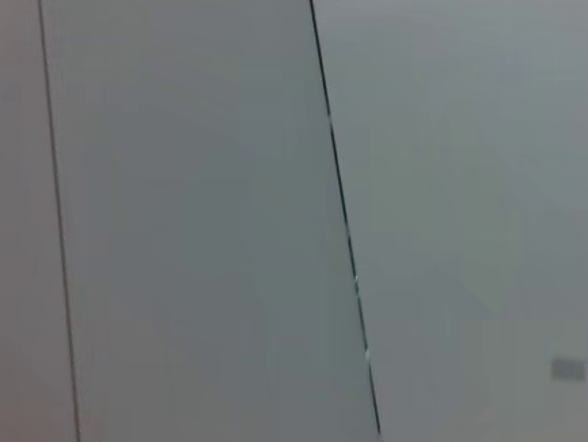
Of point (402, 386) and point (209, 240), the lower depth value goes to point (209, 240).
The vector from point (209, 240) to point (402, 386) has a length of 29.6 centimetres.
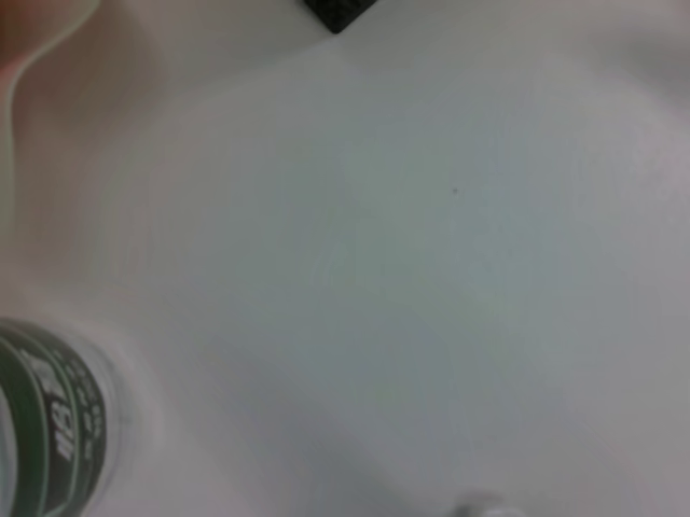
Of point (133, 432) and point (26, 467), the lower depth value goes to point (26, 467).
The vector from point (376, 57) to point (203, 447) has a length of 13.0 centimetres.
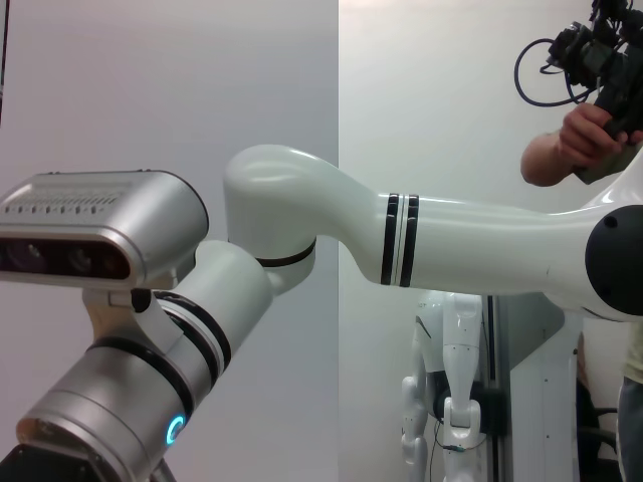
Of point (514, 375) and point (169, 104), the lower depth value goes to point (169, 104).
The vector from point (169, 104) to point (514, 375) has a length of 160.4 centimetres.
